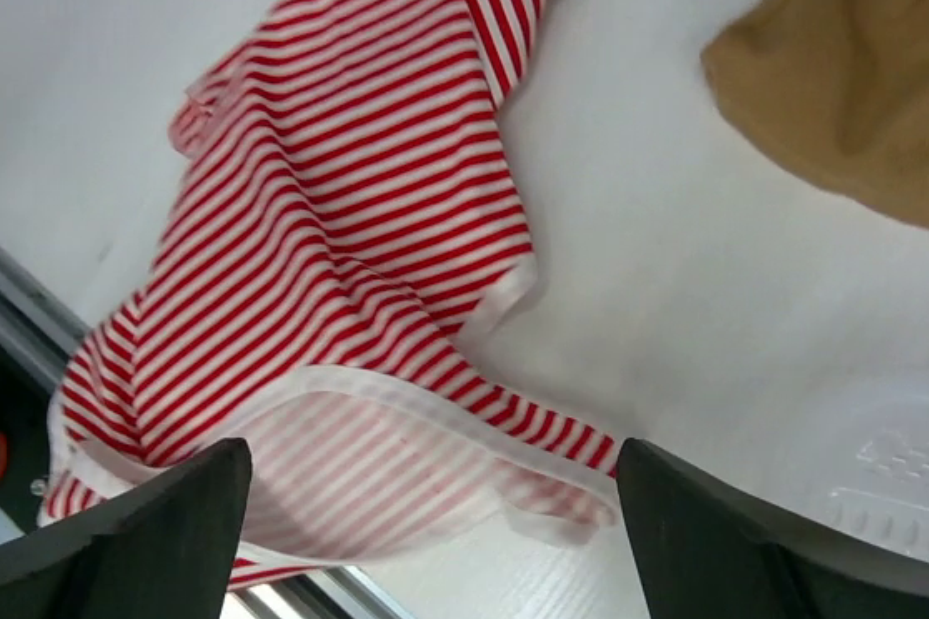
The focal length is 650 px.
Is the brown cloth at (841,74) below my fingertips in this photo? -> no
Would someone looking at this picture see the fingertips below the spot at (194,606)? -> no
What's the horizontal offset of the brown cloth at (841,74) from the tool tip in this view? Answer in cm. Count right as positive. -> 16.9
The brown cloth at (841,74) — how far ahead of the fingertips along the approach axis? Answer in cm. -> 18.4
